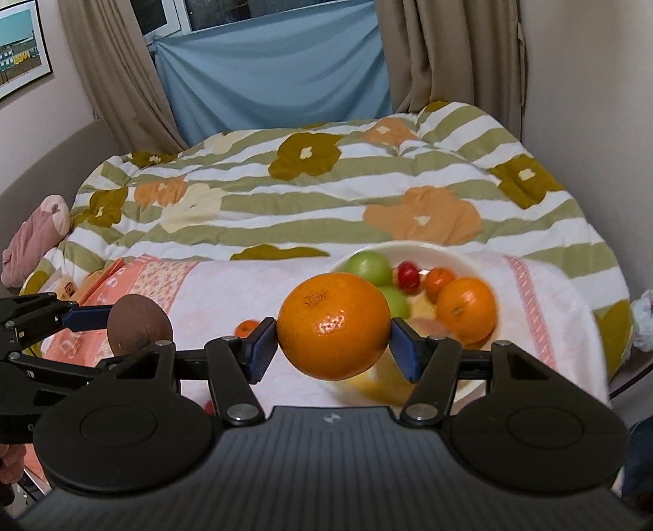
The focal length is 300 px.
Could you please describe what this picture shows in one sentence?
A black gripper holds an orange in front of a bowl of fruit on a bed with a patterned quilt, with a window behind it.
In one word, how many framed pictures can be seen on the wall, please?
One
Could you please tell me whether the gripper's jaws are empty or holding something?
Holding something
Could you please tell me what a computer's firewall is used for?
Blocking unwanted network traffic
In this picture, how far from the camera is the white bowl near <454, 260> in inches?
Measured from the camera, the white bowl near <454, 260> is 12.4 inches away.
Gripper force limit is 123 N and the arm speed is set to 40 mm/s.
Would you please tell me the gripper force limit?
123 N
